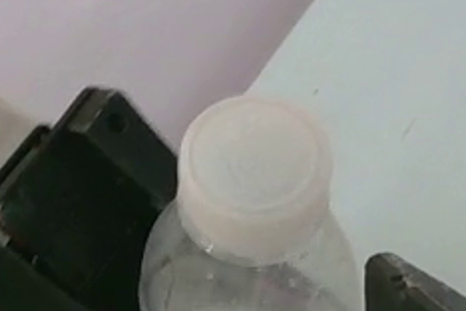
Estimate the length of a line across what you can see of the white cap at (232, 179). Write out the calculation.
Actual size ≈ 3.1 cm
Opposite edges: (180, 179), (329, 179)
Size in the image = 329 − 180 = 149 px
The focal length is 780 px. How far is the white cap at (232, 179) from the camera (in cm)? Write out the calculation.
Depth = focal length × actual size ÷ size in the image = 780 × 3.1 ÷ 149 = 16.2 cm
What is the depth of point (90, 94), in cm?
28.1
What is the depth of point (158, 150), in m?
0.282
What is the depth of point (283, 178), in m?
0.162
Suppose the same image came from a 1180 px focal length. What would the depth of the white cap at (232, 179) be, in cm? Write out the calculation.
Depth = focal length × actual size ÷ size in the image = 1180 × 3.1 ÷ 149 = 24.6 cm
